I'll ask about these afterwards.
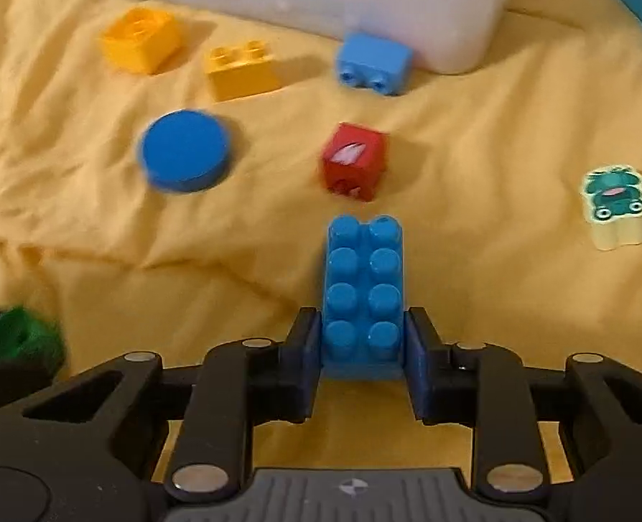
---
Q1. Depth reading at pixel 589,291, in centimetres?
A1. 17.4

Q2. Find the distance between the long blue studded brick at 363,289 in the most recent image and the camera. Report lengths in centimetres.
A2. 14.5

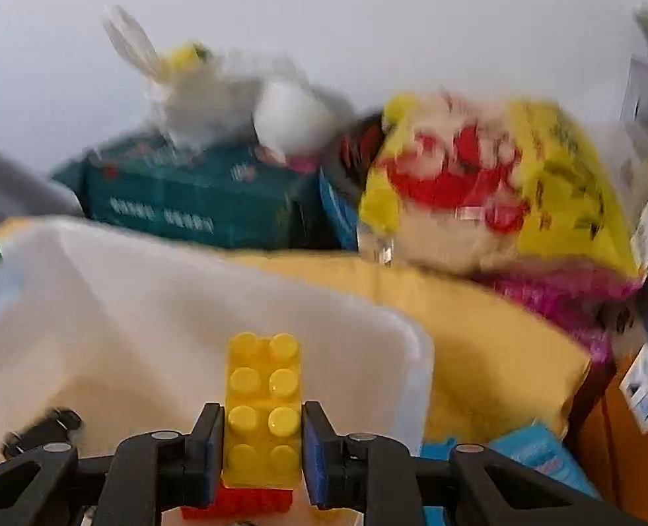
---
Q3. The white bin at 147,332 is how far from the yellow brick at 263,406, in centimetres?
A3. 21.4

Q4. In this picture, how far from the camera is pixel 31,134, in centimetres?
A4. 75.6

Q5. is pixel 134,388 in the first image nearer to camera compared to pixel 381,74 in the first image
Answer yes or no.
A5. Yes.

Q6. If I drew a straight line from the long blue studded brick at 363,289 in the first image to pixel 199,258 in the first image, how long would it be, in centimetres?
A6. 7.5

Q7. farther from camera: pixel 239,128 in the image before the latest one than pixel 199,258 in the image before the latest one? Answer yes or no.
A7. Yes.

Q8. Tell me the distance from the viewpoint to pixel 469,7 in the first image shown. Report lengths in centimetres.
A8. 20.6

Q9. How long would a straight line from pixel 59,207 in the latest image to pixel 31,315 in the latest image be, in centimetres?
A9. 62.9

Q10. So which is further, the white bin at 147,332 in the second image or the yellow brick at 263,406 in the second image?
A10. white bin

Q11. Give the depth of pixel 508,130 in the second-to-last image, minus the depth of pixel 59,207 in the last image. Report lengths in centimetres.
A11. -61.7

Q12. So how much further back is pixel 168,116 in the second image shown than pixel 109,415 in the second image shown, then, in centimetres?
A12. 19.0

